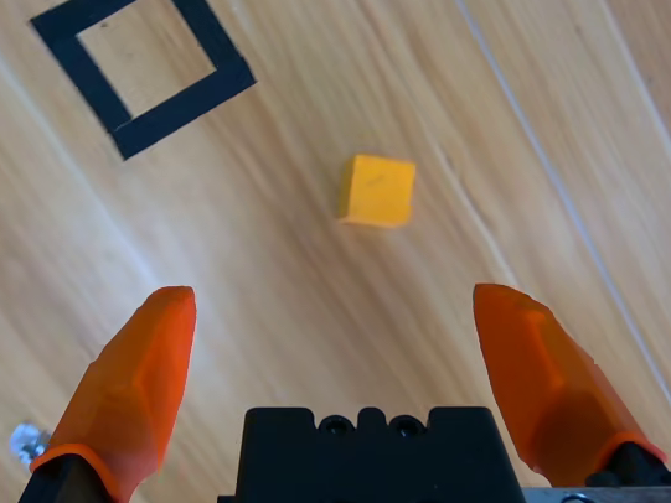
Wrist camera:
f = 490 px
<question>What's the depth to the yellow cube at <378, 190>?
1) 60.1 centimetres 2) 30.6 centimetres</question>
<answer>2) 30.6 centimetres</answer>
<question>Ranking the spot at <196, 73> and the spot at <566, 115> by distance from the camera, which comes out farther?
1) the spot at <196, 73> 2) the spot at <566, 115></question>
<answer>2) the spot at <566, 115></answer>
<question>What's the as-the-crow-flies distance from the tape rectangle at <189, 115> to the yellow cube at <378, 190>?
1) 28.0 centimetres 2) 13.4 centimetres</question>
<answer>2) 13.4 centimetres</answer>
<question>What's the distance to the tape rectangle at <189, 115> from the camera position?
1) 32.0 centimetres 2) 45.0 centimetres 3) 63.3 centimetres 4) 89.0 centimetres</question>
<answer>1) 32.0 centimetres</answer>
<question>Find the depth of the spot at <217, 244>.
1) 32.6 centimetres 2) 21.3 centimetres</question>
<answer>1) 32.6 centimetres</answer>
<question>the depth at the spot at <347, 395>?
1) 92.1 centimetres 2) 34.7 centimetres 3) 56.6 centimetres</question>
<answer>2) 34.7 centimetres</answer>
